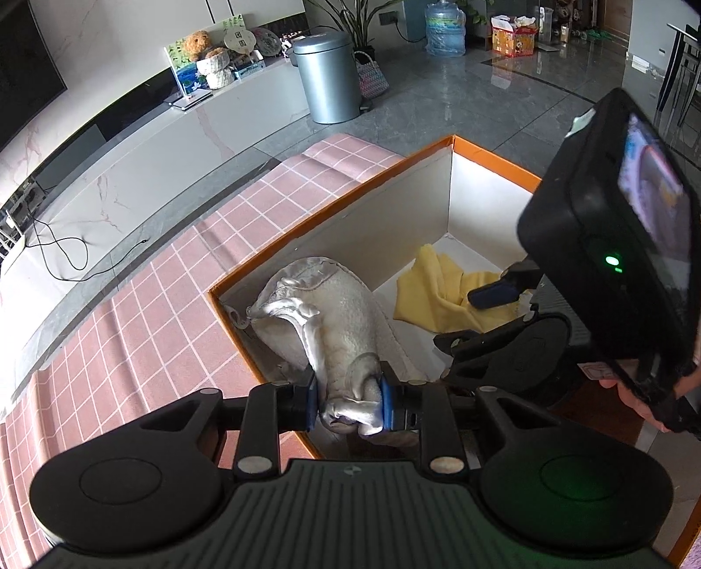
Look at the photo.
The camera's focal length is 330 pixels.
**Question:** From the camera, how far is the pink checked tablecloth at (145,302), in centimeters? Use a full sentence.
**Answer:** The pink checked tablecloth at (145,302) is at a depth of 34.1cm.

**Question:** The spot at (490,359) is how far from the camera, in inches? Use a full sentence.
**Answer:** The distance between the lens and the spot at (490,359) is 5.6in.

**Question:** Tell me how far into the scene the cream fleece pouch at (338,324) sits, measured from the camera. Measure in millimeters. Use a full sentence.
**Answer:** The camera sees the cream fleece pouch at (338,324) at a depth of 153mm.

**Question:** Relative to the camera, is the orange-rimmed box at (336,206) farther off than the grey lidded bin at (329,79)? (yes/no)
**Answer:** No

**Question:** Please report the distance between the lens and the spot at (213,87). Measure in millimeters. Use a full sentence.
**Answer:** Measured from the camera, the spot at (213,87) is 1129mm away.

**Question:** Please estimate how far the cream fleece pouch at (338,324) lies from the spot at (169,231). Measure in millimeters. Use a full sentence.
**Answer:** Between the cream fleece pouch at (338,324) and the spot at (169,231), the distance is 1205mm.

